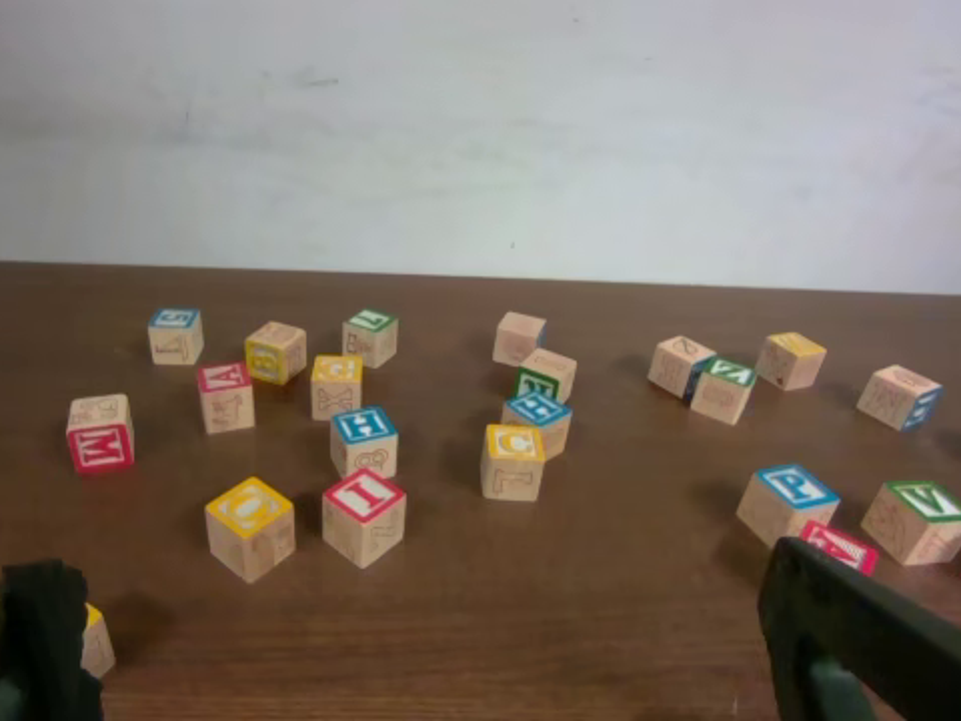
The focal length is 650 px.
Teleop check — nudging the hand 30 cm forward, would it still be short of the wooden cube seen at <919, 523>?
No

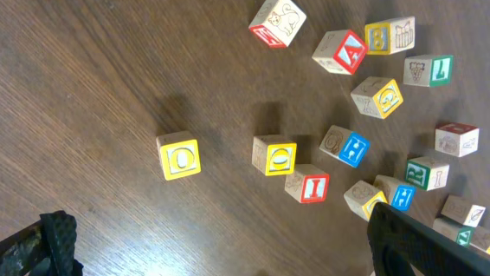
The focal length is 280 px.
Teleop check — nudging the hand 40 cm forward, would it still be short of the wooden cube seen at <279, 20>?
No

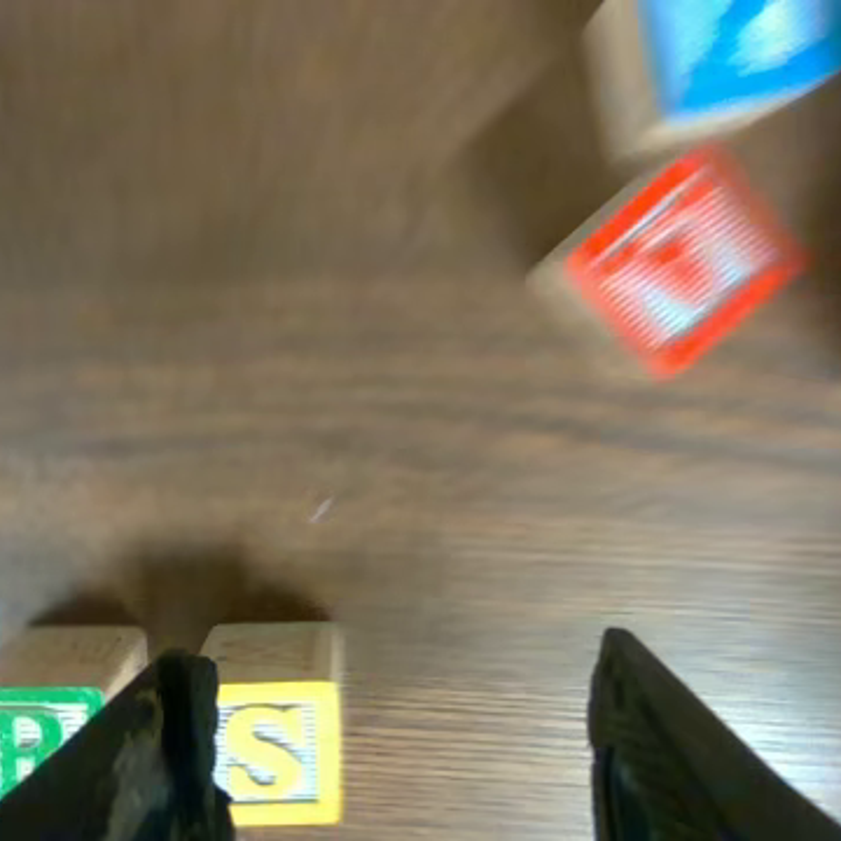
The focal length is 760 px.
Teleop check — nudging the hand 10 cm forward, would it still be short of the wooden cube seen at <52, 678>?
No

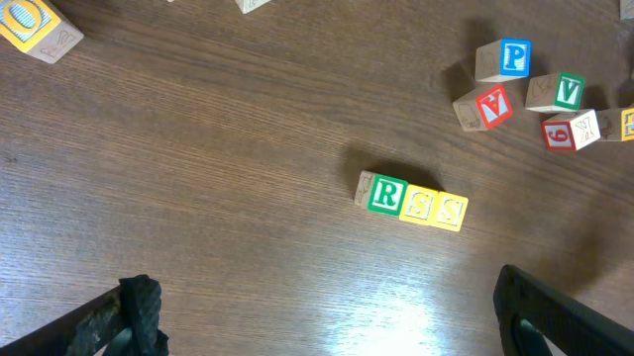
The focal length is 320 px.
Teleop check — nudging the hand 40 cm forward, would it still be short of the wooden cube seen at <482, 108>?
No

